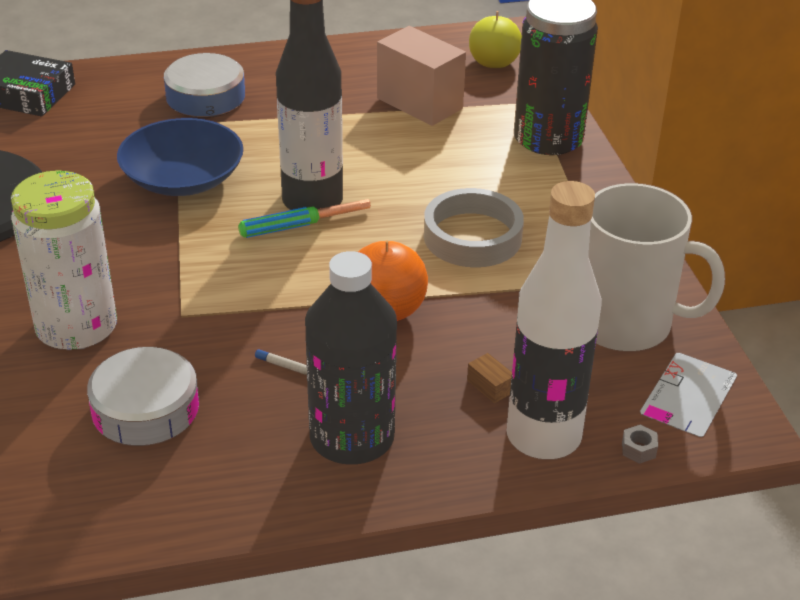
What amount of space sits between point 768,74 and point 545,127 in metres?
0.97

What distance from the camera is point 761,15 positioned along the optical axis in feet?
6.87

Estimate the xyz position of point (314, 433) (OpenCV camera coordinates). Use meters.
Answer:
(-0.066, 0.103, 1.025)

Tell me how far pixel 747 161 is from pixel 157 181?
1288mm

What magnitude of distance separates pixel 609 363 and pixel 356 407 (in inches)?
9.83

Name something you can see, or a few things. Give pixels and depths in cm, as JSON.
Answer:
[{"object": "can", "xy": [143, 396], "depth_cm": 102.9}]

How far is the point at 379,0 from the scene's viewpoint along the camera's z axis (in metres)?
3.45

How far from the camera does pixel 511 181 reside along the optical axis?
4.336ft

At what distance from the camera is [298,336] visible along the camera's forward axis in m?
1.14

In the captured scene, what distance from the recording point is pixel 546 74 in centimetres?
129.5

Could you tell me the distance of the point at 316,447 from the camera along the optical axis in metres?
1.03

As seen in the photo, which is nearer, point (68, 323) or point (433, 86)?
point (68, 323)

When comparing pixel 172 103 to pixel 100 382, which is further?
pixel 172 103

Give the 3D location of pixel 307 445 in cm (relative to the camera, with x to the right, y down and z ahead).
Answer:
(-7.3, 11.4, 104.0)

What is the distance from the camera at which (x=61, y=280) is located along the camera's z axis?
41.98 inches

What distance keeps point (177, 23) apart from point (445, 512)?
257.2cm

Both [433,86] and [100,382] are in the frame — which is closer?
[100,382]

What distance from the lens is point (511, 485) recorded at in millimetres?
1011
